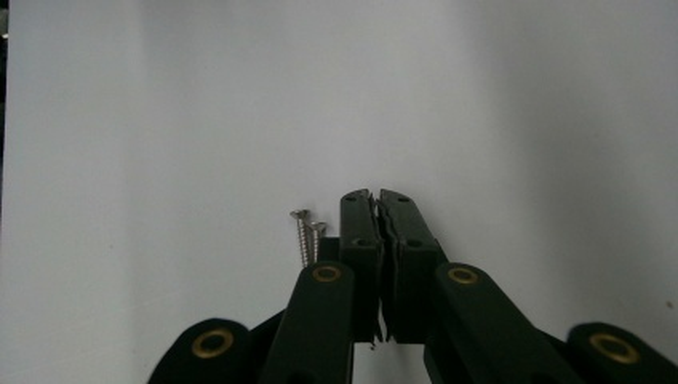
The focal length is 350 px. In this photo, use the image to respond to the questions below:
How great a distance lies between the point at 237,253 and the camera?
0.120 meters

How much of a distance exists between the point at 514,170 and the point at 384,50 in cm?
6.5

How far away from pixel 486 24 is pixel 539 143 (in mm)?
50

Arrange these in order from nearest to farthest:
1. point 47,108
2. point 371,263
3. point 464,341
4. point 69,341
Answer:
point 464,341 < point 371,263 < point 69,341 < point 47,108

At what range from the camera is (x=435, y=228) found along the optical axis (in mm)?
113

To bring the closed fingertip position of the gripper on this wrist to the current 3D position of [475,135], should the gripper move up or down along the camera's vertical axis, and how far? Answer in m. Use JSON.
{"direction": "up", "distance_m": 0.026}

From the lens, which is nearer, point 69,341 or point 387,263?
point 387,263

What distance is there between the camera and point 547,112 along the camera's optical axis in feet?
0.385

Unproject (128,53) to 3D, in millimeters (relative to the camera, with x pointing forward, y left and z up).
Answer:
(151, 92, 60)

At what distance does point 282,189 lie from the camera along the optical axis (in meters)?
0.124

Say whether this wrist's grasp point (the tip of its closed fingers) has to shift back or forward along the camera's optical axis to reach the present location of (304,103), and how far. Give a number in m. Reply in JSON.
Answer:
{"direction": "forward", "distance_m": 0.020}

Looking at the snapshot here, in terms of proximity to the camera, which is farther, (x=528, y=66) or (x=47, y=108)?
(x=47, y=108)

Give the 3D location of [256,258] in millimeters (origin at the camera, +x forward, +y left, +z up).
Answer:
(119, 28, -23)

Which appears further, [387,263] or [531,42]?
[531,42]

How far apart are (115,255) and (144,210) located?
19mm

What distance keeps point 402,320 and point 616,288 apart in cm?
7.2

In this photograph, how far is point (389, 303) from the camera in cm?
7.9

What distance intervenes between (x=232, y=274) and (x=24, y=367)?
7.9cm

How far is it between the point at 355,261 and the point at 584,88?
0.104 m

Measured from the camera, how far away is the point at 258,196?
4.92 inches

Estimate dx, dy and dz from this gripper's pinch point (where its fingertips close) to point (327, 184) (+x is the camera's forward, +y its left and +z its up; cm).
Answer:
(1.0, 1.3, 0.9)

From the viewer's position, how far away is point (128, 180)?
0.439 ft

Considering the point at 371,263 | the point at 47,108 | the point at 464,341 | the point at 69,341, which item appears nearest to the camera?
the point at 464,341

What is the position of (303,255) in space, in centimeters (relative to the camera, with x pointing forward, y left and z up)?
(11.6, 1.2, -2.1)

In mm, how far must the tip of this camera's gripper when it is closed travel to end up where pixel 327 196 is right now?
16

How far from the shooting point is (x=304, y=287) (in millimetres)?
64

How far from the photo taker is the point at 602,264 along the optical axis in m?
0.102
